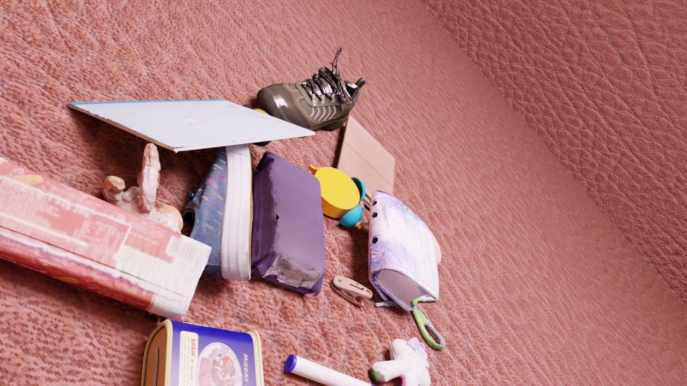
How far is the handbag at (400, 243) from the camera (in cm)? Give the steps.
Edges: (406, 205), (402, 308)
Real size: about 16.0 cm
Apparent size = sqrt((406 - 402)^2 + (308 - 205)^2) = 103 px
Focal length: about 490 px
Distance from the camera = focal length * real size / apparent size = 490 * 16.0 / 103 = 76.1 cm
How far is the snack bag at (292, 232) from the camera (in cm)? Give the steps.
Edges: (290, 162), (287, 288)
Real size: about 17.0 cm
Apparent size = sqrt((290 - 287)^2 + (288 - 162)^2) = 126 px
Distance from the camera = focal length * real size / apparent size = 490 * 17.0 / 126 = 66.1 cm
